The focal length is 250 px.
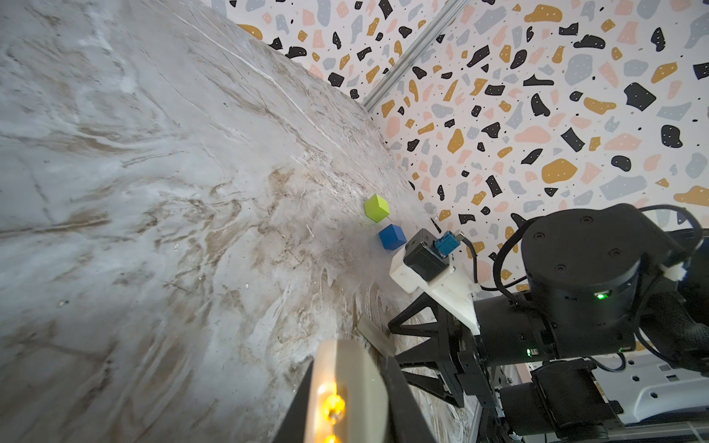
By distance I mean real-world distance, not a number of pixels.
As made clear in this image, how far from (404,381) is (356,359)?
20mm

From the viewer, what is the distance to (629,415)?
1.026 ft

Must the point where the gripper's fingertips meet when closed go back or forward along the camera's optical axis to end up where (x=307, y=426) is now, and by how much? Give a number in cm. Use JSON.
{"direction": "back", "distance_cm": 3.7}

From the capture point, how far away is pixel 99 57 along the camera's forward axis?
0.220 meters

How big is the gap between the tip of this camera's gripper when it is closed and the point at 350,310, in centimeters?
19.6

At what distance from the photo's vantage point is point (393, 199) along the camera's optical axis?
0.562 m

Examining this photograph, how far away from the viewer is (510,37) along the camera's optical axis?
0.632m

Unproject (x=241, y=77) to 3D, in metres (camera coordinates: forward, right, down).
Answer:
(0.364, -0.159, -0.212)

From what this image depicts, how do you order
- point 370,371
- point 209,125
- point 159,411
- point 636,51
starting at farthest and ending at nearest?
point 636,51 → point 209,125 → point 159,411 → point 370,371

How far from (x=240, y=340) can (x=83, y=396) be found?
0.081m

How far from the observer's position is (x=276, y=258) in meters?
0.248

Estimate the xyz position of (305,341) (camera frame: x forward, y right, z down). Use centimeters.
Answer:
(22.5, -4.0, 9.2)

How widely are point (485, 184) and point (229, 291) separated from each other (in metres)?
0.700

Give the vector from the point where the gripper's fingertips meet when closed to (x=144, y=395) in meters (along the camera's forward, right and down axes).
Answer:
(0.043, -0.113, 0.033)

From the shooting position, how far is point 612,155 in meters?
0.556

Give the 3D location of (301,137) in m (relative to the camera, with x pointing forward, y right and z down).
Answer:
(0.403, -0.078, -0.143)

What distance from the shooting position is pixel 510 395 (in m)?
0.396

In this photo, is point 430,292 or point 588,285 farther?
point 430,292

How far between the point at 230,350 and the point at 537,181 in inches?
29.36

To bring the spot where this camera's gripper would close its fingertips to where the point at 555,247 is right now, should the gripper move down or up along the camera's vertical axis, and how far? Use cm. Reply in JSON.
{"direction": "up", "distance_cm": 4.2}

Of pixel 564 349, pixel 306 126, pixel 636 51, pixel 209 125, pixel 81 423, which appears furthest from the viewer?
pixel 636 51

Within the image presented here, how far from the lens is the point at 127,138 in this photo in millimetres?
201

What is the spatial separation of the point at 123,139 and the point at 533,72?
0.817 m

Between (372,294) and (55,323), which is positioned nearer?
(55,323)

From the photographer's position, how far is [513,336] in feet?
0.698

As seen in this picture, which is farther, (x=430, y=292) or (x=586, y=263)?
(x=430, y=292)

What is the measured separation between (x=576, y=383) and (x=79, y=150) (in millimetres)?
579
